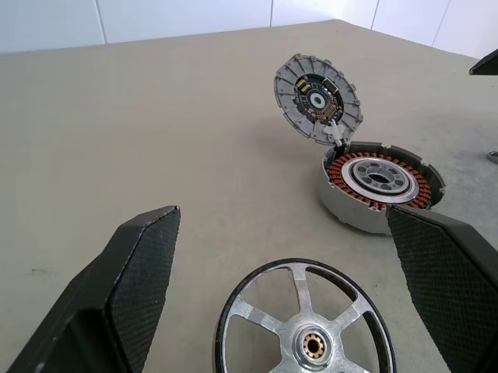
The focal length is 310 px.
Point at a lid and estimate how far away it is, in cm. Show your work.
Location: (319, 102)
Endpoints: (283, 65), (352, 133)
Apparent size = √((352 − 283)² + (133 − 65)²) = 97 px
True size ≈ 8.3 cm
Depth = focal length × true size / apparent size = 310 × 8.3 / 97 = 26.5 cm
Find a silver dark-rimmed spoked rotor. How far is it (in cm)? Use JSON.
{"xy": [312, 347], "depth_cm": 13.0}
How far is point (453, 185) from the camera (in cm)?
27.7
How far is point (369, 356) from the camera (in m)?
0.15
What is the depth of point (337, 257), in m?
0.21
